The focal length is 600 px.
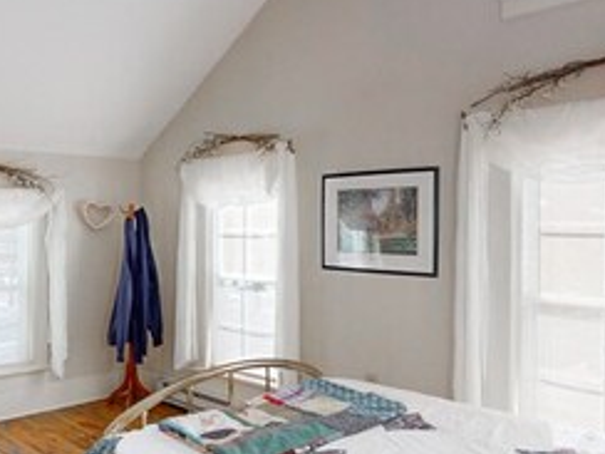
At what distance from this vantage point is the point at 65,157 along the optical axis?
4.61m

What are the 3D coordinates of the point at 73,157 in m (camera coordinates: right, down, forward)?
(-1.92, -0.58, 4.66)

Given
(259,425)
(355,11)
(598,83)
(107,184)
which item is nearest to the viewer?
(259,425)

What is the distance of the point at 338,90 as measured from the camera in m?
3.83

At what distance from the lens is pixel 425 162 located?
347cm

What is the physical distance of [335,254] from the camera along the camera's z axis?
12.6 feet

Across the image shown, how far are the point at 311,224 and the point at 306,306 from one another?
0.54m

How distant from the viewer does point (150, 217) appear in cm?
510

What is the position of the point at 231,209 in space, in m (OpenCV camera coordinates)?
(-0.57, -0.13, 4.44)

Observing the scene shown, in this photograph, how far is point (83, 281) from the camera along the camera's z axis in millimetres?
4793

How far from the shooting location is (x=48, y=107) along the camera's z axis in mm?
4082

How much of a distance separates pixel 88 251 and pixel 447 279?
294cm

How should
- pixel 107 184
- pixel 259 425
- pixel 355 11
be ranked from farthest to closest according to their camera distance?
pixel 107 184
pixel 355 11
pixel 259 425

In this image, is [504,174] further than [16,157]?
No

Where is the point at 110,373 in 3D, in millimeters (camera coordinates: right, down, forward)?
(-1715, 1292, 4999)

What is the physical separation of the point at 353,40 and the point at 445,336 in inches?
71.2

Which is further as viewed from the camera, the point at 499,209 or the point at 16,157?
the point at 16,157

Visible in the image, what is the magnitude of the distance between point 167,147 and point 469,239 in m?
2.73

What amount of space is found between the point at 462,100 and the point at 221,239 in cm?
199

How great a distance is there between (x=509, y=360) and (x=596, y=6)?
5.47ft

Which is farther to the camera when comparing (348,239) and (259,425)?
(348,239)

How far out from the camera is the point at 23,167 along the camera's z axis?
4.30 metres

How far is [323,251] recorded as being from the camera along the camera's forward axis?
12.8ft
